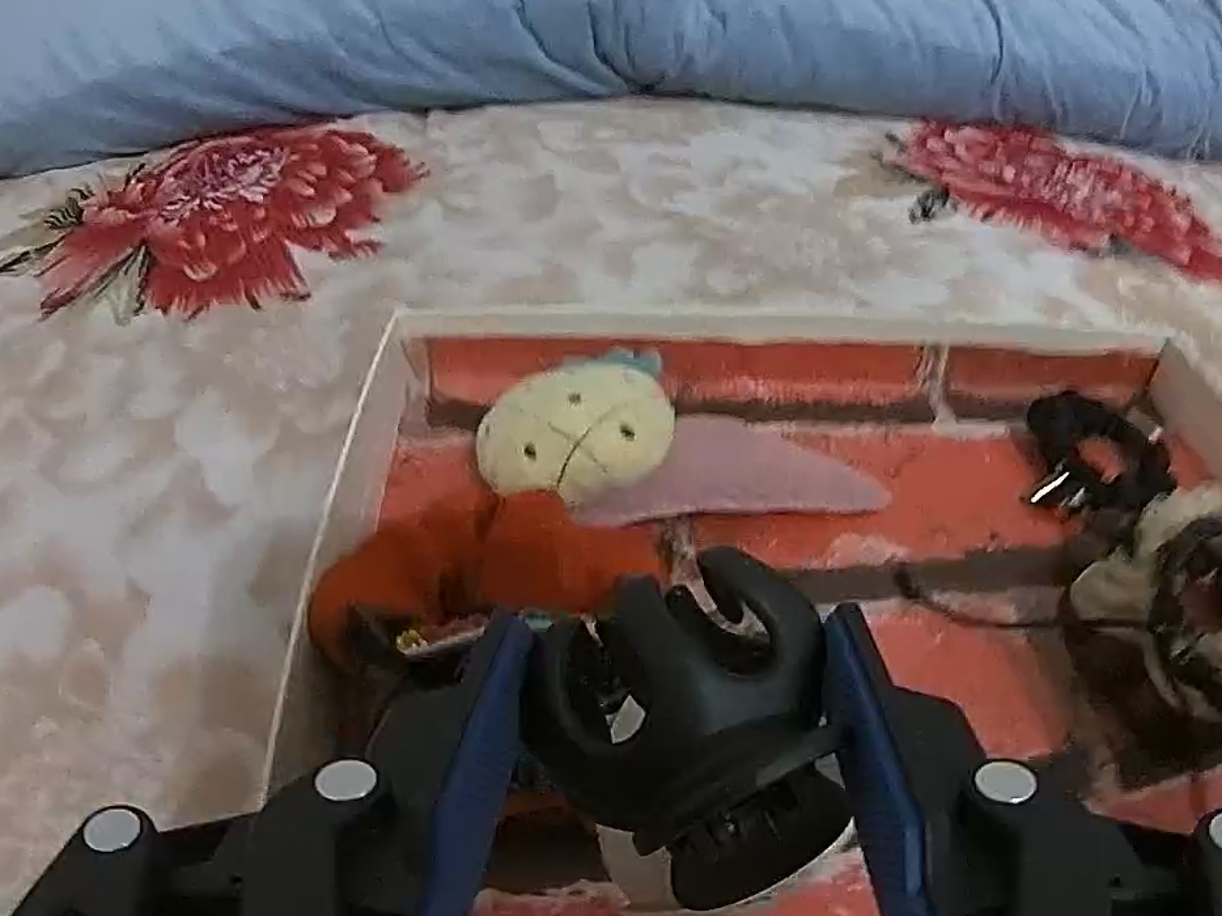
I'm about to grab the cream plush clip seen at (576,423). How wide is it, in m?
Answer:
0.060 m
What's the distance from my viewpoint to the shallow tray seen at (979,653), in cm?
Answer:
22.0 cm
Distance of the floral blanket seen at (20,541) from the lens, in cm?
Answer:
21.7 cm
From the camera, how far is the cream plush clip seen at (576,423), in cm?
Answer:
22.4 cm
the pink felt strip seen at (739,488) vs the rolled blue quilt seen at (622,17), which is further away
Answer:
the rolled blue quilt
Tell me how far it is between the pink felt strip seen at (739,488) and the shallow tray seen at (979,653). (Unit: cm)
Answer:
8.8 cm
